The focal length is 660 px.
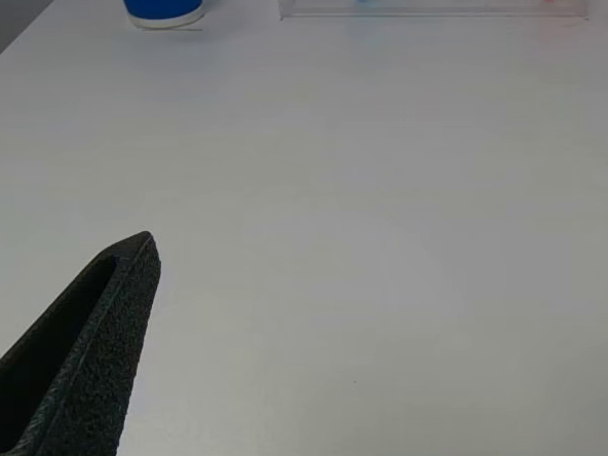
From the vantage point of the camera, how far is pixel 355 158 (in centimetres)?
38.3

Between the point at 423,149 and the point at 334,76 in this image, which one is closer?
the point at 423,149

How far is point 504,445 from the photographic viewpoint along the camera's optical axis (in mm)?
232

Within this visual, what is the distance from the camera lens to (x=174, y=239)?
1.114 feet

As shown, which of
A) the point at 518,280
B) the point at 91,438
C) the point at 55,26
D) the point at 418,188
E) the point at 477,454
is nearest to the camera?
the point at 91,438

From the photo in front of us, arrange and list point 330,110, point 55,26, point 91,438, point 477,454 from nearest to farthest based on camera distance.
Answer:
point 91,438
point 477,454
point 330,110
point 55,26

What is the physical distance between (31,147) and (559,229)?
311 millimetres

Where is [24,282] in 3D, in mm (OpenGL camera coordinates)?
(-131, -26, -325)

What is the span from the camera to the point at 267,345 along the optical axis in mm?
280

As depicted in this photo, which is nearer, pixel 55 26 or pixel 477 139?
pixel 477 139

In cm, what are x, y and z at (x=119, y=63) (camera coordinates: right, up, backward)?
(-13.2, 11.9, -50.3)

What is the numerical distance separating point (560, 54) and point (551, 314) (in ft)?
0.85

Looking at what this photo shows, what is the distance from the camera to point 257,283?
0.31 meters

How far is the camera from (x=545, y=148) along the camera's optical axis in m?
0.38

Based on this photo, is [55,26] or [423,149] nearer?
[423,149]

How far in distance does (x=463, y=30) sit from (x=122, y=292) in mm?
458

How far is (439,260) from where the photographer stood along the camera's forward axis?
12.20 inches

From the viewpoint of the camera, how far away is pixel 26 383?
89 mm

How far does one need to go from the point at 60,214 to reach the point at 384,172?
17.5 centimetres

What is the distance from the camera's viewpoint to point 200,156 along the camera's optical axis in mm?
397

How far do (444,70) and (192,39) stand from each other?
197 millimetres

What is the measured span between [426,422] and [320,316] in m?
0.07

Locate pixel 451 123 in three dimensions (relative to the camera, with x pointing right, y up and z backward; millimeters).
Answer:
(91, 63, -403)
